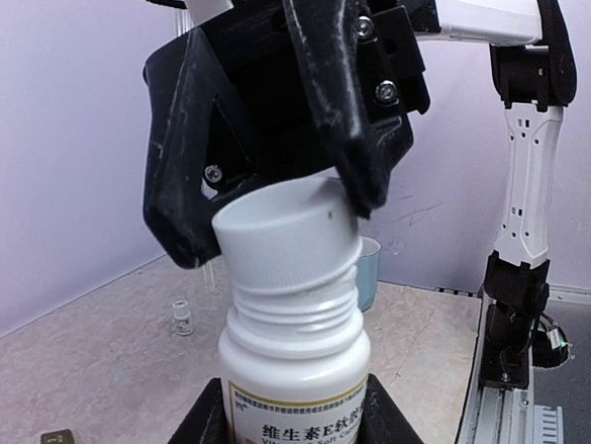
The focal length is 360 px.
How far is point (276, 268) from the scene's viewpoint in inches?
2.33

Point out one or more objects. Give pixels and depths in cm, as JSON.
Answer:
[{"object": "tiny vial", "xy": [182, 319], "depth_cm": 52.6}]

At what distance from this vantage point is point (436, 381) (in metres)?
0.407

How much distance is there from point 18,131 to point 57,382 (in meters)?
0.446

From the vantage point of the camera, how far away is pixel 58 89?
56.2 cm

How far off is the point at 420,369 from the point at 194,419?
0.438m

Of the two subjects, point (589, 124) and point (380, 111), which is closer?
point (380, 111)

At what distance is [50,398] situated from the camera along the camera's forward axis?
368 mm

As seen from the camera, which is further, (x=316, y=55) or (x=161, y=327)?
(x=161, y=327)

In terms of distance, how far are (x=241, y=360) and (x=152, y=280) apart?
0.723m

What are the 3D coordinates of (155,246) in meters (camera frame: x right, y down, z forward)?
(-0.352, 0.062, 0.848)

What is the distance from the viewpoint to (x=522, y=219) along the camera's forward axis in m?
0.363

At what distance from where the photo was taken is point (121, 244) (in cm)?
75.6

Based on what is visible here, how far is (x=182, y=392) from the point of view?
16.20 inches

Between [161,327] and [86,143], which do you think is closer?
[161,327]

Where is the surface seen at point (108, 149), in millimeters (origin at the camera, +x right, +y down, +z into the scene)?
(-408, -158, 696)

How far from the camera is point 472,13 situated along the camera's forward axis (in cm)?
23.3

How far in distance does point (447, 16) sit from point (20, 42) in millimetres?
696
